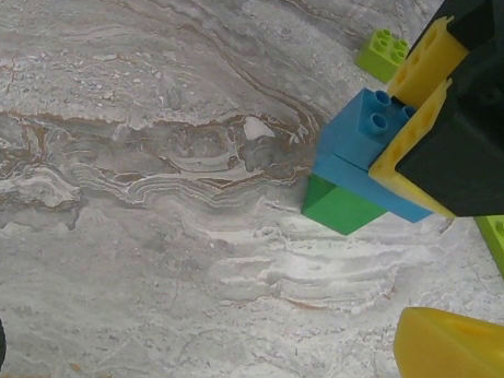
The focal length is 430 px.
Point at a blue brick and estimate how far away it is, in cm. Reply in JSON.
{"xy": [361, 131], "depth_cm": 19.5}
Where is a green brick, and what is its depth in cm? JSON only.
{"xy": [333, 207], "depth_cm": 24.2}
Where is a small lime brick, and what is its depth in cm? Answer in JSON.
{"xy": [383, 54], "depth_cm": 33.5}
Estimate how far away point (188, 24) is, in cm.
30.8
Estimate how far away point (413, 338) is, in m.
0.085
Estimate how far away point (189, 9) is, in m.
0.317
